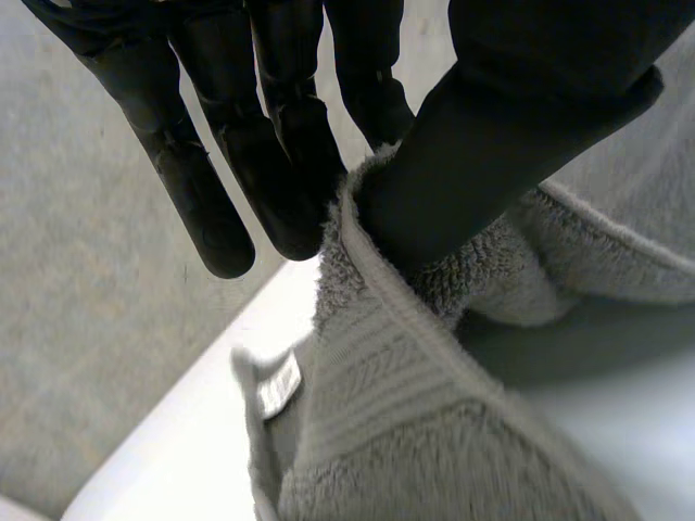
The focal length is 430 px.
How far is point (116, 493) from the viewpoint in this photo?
503 millimetres

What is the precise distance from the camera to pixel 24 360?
0.56m

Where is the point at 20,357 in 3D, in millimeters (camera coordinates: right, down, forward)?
(-433, 124, 557)

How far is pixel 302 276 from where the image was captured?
0.61m

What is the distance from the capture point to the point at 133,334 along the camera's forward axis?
614mm

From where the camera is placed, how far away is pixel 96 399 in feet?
1.96

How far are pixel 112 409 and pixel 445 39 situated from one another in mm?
864

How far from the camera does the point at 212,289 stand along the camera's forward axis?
659mm

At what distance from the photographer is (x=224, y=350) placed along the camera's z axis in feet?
2.01

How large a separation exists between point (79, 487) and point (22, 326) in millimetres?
242

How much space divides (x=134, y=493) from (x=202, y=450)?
0.11 m

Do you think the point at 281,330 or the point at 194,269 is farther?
the point at 194,269

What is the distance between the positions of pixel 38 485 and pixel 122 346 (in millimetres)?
209

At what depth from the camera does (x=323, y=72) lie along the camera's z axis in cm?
71.7

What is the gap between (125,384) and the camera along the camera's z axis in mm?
613

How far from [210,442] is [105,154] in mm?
414

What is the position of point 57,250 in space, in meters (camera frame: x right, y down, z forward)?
(-0.391, -0.019, 0.566)

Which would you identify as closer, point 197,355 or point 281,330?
point 281,330

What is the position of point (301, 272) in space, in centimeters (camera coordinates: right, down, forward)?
(-6.9, 1.3, 62.5)

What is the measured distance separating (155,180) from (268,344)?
29.9 centimetres
